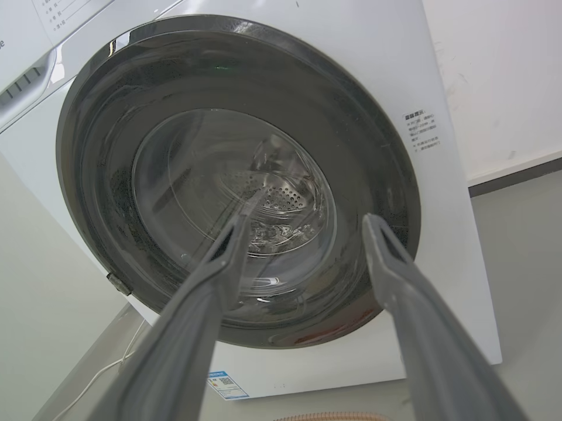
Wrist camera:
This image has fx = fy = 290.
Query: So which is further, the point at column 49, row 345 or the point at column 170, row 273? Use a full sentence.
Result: Comparing the point at column 49, row 345 with the point at column 170, row 273, the object at greater depth is the point at column 49, row 345.
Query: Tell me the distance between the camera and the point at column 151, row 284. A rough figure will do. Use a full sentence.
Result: In this image, the depth of the point at column 151, row 284 is roughly 49 centimeters.
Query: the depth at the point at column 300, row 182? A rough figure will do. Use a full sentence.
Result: The range from the camera to the point at column 300, row 182 is 42 centimeters.
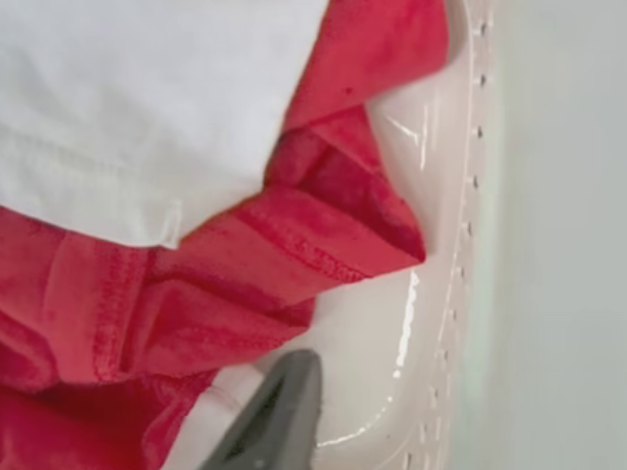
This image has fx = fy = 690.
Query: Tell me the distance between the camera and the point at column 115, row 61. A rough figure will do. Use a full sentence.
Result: In this image, the depth of the point at column 115, row 61 is roughly 18 centimeters.
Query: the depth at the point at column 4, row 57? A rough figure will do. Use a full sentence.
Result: The range from the camera to the point at column 4, row 57 is 18 centimeters.
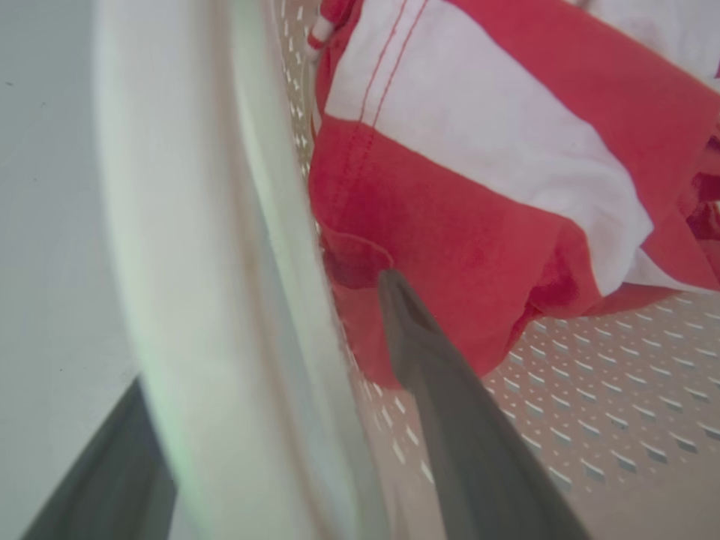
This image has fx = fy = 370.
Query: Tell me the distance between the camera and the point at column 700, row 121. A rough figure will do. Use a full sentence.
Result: In this image, the depth of the point at column 700, row 121 is roughly 13 centimeters.
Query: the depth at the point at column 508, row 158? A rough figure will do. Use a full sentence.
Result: The range from the camera to the point at column 508, row 158 is 14 centimeters.
